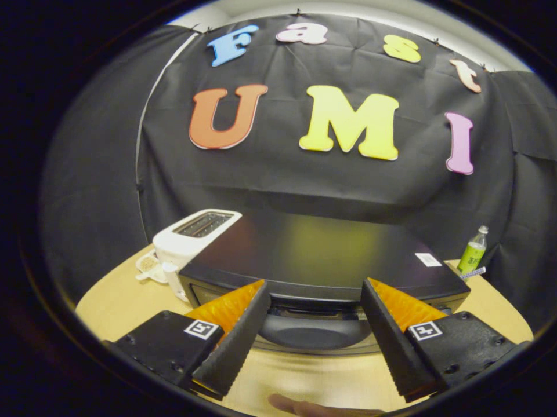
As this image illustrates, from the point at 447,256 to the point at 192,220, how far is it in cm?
92.5

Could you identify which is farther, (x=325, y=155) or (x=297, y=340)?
(x=325, y=155)

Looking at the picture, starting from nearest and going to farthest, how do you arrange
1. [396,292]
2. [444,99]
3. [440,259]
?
[396,292] → [440,259] → [444,99]

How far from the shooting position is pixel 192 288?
0.554 feet

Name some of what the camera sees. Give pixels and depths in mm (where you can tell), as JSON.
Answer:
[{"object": "white slot toaster", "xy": [197, 232], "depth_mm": 329}, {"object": "wooden table", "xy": [116, 303]}, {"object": "black toaster oven", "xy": [314, 249], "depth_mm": 225}, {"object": "green bottle", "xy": [471, 252], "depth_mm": 274}]

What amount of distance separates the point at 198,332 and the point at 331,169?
59.9 centimetres

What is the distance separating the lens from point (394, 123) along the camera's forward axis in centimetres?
53.0

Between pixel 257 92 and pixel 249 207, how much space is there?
1.611ft

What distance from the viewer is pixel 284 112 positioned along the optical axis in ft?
1.92

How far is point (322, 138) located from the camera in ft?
1.90

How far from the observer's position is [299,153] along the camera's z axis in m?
0.60

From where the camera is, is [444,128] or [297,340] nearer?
[297,340]

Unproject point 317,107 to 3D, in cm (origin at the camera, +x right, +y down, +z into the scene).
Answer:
(11.5, -40.9, 56.9)

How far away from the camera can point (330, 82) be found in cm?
55.0

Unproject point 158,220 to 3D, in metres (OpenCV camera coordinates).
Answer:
(-0.554, 0.052, 0.736)

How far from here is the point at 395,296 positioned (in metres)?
0.09

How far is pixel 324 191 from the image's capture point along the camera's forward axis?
1.946 feet

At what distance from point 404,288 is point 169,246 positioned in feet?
1.08
